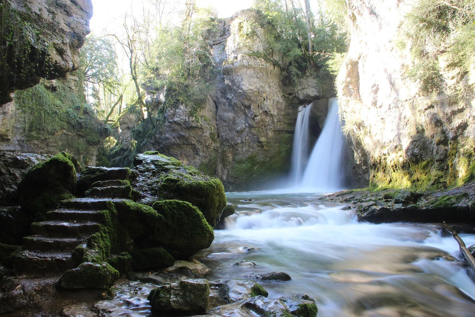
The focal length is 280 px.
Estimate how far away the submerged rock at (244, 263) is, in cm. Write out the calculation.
Endpoints: (233, 264), (255, 263)
Real span ≈ 37.6 cm
Apparent span = √((255 − 233)² + (264 − 263)²) = 22 px
Depth = focal length × real span ÷ apparent span = 280 × 37.6 ÷ 22 = 478.5 cm
